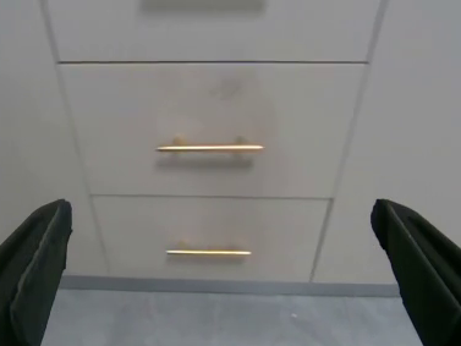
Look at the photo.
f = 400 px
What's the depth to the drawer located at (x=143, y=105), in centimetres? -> Approx. 58.2 centimetres.
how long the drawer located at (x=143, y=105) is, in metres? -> Approx. 0.411 metres.
